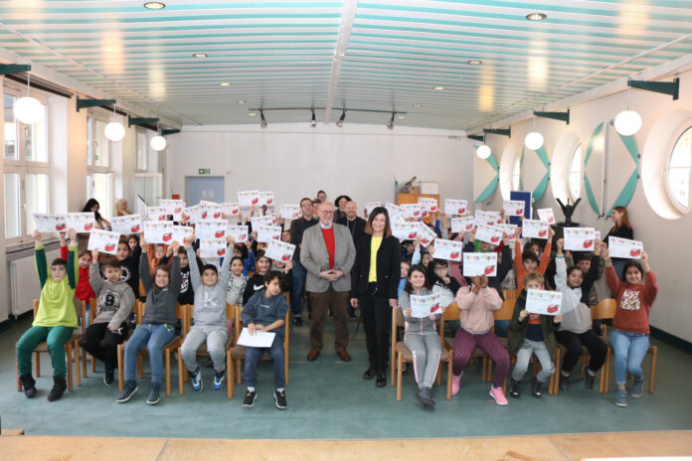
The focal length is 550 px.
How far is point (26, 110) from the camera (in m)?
5.395
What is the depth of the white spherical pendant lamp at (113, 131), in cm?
778.5
